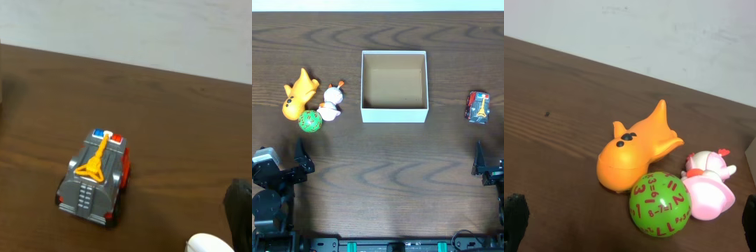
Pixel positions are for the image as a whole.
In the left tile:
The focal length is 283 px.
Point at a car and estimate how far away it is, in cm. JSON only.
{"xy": [95, 175], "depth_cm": 23.6}
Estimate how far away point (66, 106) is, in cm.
44.6
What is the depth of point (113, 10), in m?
0.556
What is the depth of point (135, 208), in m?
0.296
